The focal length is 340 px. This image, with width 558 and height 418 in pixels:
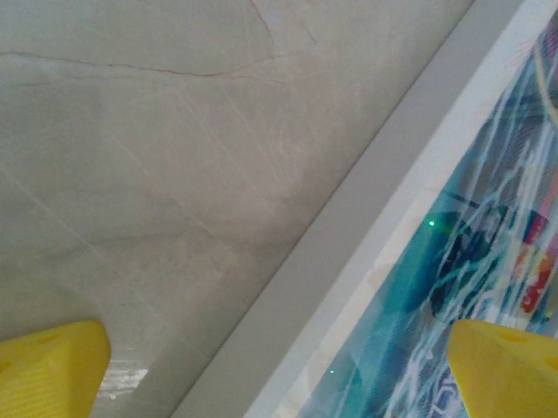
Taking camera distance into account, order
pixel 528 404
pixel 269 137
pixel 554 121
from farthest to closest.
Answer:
pixel 554 121, pixel 269 137, pixel 528 404

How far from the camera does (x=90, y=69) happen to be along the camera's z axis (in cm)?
8.0

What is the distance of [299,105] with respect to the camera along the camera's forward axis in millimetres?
115

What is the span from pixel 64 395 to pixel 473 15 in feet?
0.67

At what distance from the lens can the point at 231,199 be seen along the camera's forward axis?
107 millimetres

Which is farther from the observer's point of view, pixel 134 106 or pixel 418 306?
pixel 418 306

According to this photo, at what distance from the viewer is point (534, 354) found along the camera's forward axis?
0.230 ft

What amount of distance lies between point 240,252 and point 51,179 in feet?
0.19

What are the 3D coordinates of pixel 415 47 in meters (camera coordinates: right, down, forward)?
(0.059, -0.068, 0.142)

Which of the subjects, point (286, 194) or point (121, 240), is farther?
point (286, 194)

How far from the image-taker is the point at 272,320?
0.368 ft

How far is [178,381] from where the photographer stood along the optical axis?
0.359ft

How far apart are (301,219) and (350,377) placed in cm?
8.0

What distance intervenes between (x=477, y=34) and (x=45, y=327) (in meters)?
0.19

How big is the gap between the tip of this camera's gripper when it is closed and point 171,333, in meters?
0.04

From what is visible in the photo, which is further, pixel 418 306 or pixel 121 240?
pixel 418 306

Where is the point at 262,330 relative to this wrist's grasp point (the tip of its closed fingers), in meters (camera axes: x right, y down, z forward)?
(-0.004, 0.004, 0.019)

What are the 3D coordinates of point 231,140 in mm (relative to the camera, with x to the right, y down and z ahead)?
(-13, -21, 104)

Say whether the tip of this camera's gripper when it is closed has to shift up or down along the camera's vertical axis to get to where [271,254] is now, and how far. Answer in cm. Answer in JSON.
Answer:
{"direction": "up", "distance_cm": 2.0}

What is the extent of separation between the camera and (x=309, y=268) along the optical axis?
0.12m

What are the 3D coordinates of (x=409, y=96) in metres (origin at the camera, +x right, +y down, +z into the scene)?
(0.057, -0.048, 0.143)

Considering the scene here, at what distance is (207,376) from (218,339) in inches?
0.48

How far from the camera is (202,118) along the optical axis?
97 mm

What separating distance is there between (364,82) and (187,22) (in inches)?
2.76

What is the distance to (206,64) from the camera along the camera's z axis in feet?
0.31

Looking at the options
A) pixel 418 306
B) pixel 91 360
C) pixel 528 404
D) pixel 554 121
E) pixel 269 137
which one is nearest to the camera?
pixel 528 404

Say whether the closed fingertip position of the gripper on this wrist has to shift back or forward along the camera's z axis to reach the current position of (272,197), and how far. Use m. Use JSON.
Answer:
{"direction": "forward", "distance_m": 0.023}
